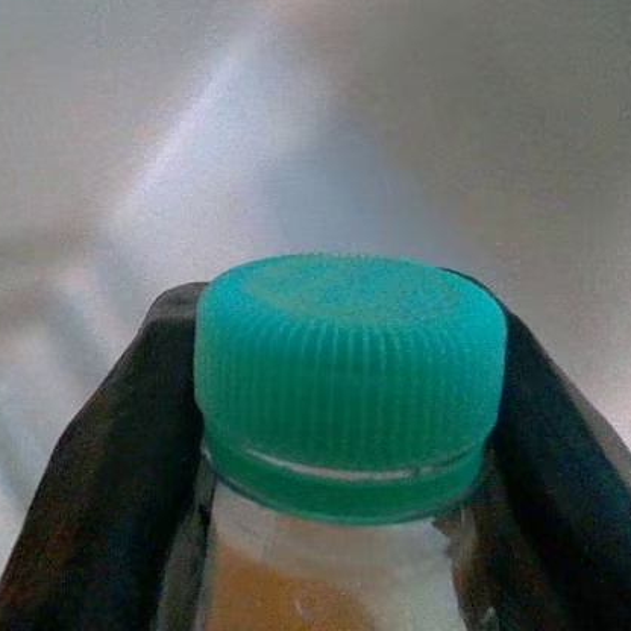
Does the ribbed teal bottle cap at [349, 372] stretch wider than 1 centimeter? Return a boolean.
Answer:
true
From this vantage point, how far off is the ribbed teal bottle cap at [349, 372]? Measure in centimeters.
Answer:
5.5
